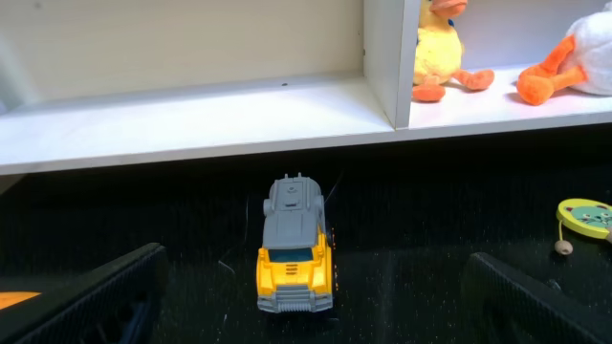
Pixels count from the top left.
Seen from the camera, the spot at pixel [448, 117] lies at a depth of 11.9 in.
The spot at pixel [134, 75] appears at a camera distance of 17.9 in.
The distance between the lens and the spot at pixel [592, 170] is 13.7 in.
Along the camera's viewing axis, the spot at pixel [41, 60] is 17.6 in out.
